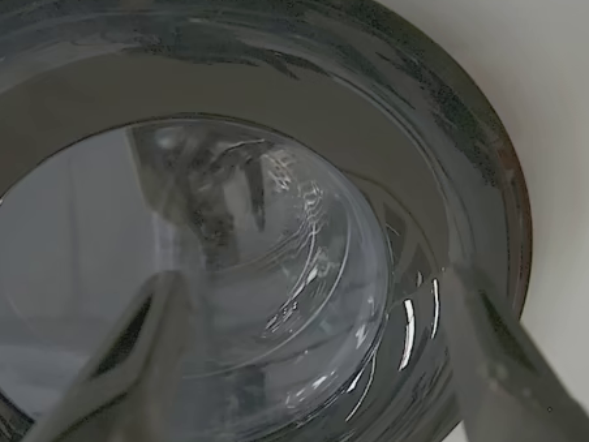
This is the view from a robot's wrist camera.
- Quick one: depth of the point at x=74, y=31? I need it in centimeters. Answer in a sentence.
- Along the camera's viewing axis, the point at x=74, y=31 is 31.1 cm out.
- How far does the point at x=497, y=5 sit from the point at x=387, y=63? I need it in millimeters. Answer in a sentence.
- The direct distance between the point at x=387, y=63 and the point at x=497, y=5 works out to 95 mm.
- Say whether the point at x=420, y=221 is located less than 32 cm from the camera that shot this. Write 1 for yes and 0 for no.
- 0
